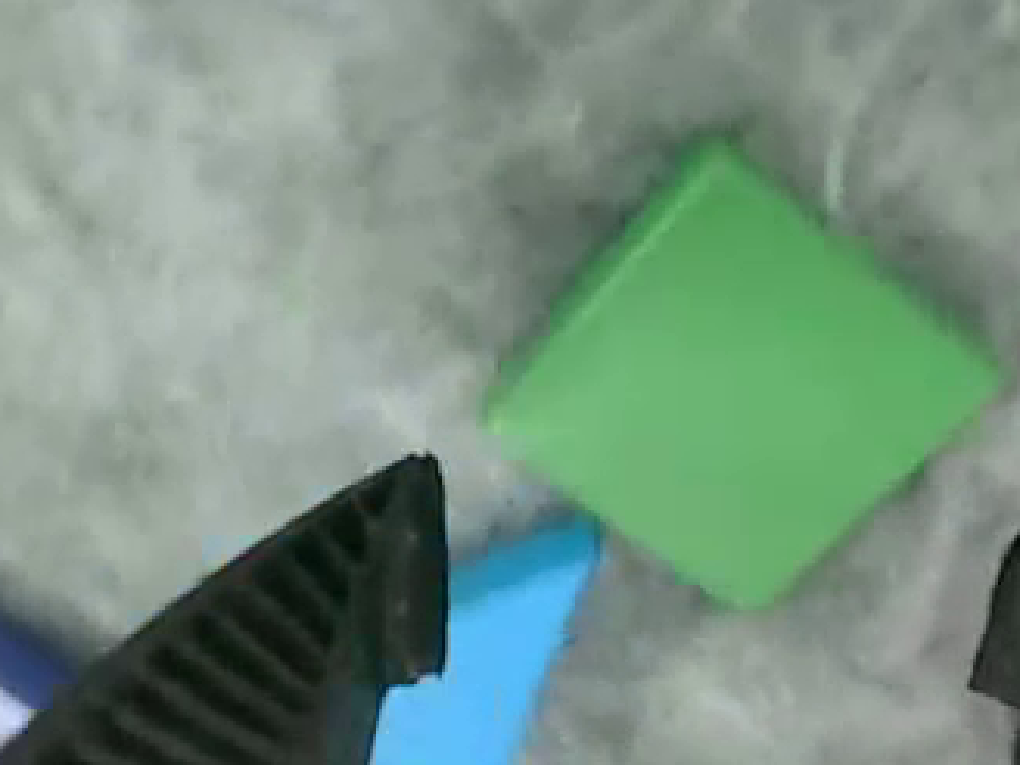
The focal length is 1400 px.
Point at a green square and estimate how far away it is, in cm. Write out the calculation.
Pixel: (735, 380)
Edge pixels: (588, 268), (869, 505)
Size in pixels = sqrt((869 - 588)**2 + (505 - 268)**2) = 368 px
Physical size ~ 3.7 cm
Depth = focal length * physical size / size in pixels = 1400 * 3.7 / 368 = 14.1 cm
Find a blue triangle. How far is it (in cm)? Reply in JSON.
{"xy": [452, 729], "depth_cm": 14.9}
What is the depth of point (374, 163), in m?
0.130
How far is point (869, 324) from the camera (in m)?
0.129
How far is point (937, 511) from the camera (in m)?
0.143
